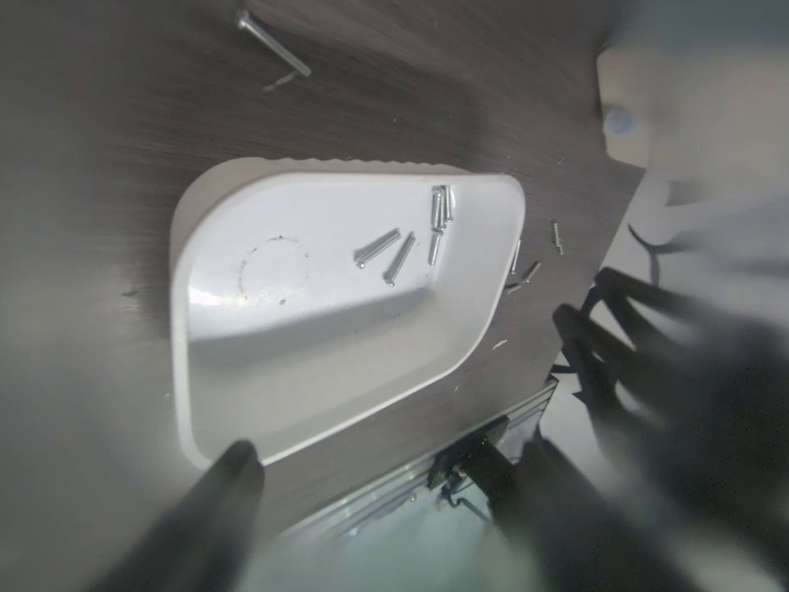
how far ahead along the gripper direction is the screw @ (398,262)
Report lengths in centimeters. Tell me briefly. 21 centimeters from the fingertips.
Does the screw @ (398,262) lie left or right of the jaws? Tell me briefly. Right, judging by the image.
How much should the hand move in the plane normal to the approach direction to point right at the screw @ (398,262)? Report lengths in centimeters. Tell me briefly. Move the gripper 2 centimeters right and 5 centimeters down.
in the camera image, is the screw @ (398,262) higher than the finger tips Yes.
